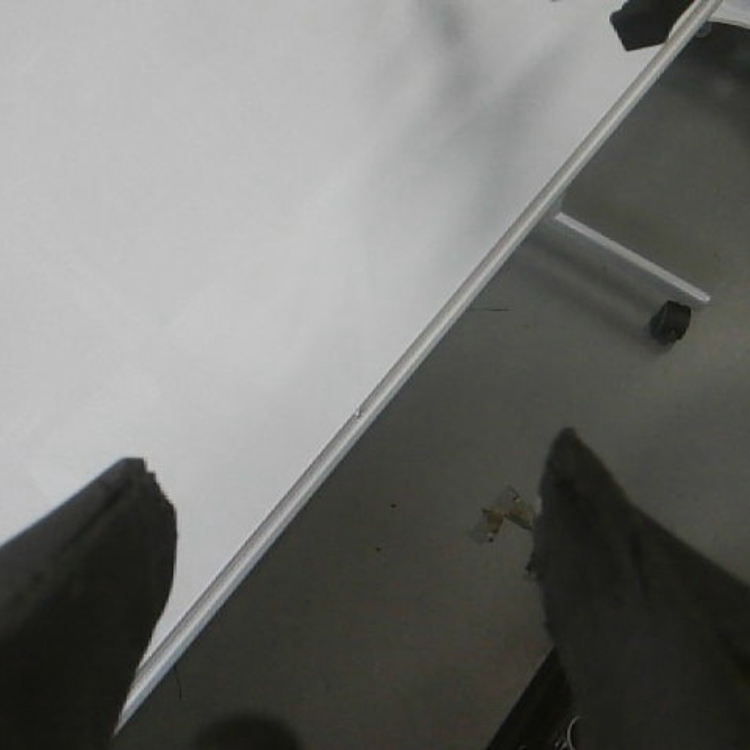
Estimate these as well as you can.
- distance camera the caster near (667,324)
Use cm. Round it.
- approx. 125 cm
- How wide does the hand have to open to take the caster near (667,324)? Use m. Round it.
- approx. 0.06 m
